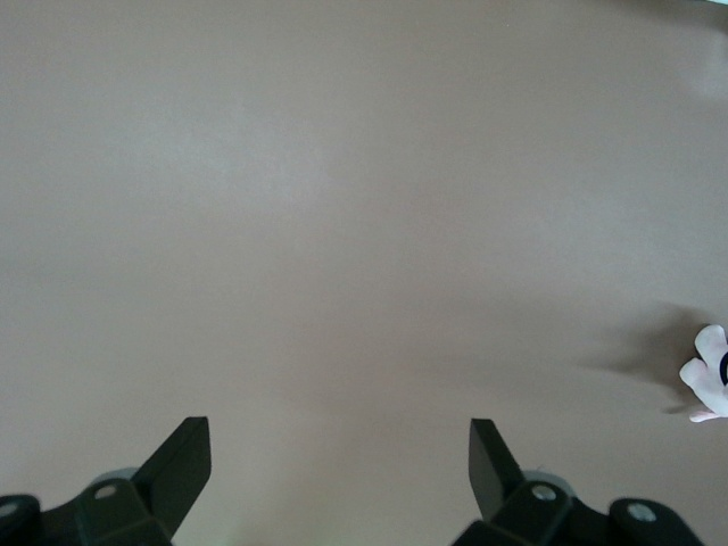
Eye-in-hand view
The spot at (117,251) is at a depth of 63.8cm.
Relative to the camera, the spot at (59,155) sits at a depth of 62.2cm.
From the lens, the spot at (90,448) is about 67.8cm away.
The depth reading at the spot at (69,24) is 59.9cm.
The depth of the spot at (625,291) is 63.1cm.
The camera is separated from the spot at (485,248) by 62.7cm.
